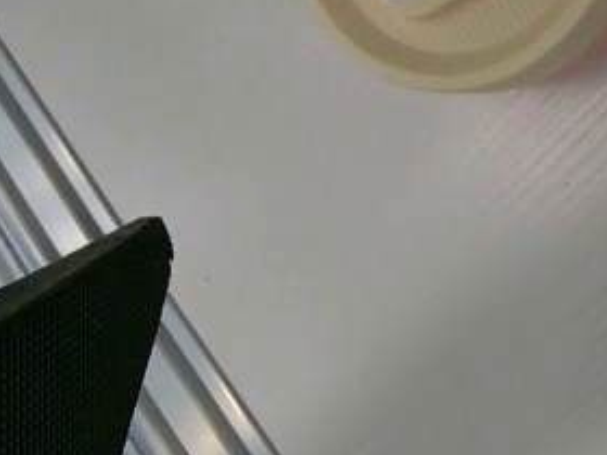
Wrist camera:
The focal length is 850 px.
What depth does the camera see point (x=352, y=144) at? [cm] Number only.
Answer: 35
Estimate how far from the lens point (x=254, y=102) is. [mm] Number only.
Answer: 377
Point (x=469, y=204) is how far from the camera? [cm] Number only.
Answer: 33
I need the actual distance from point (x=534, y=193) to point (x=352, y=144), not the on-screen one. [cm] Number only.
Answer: 8
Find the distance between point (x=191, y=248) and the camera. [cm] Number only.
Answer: 41
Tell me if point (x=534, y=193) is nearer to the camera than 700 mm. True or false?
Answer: true
